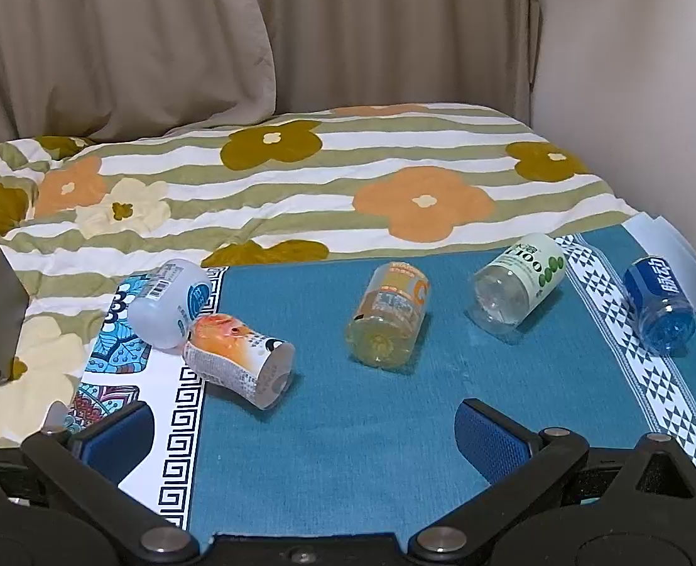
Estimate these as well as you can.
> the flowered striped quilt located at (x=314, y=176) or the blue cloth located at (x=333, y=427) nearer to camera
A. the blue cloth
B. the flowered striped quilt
A. the blue cloth
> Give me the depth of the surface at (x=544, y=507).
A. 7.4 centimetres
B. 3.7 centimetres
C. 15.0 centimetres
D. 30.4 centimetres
A. 7.4 centimetres
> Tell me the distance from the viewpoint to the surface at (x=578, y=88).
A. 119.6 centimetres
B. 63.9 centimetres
A. 119.6 centimetres
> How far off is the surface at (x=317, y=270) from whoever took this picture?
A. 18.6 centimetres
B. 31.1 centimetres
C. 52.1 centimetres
C. 52.1 centimetres
